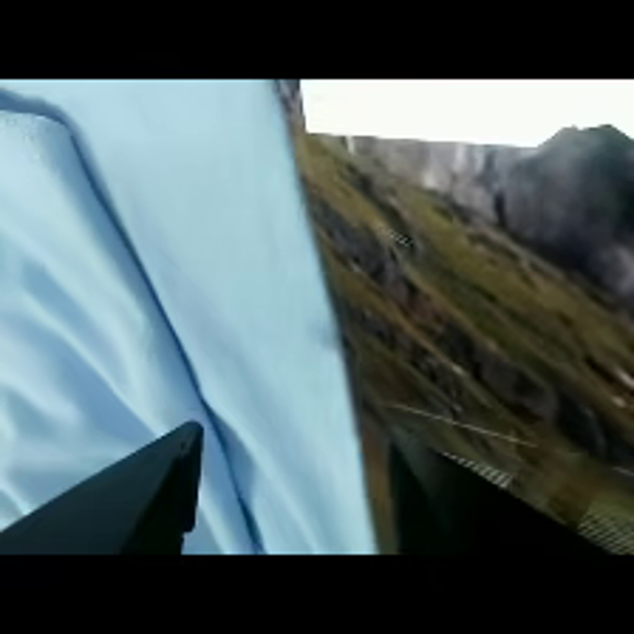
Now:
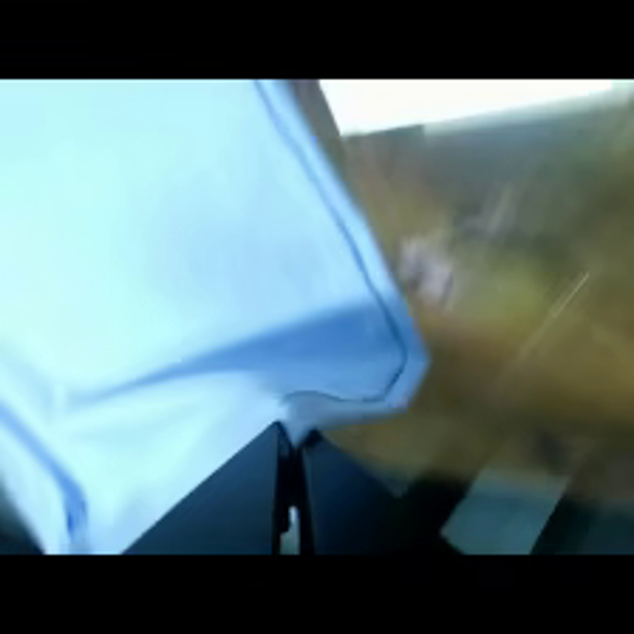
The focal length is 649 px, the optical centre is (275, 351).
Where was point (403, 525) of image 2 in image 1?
on the gripper
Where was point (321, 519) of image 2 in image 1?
on the gripper
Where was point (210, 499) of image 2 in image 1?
on the gripper
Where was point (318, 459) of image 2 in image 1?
on the gripper
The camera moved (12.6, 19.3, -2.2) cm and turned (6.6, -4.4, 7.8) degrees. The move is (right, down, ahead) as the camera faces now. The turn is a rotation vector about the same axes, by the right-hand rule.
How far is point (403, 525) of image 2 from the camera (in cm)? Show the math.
Same point in image 1: it moves with the camera, so can't triangulate
Depth by eye: about 10.8 cm
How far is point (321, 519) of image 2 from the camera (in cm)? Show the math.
Same point in image 1: it moves with the camera, so can't triangulate
Depth by eye: about 12.0 cm
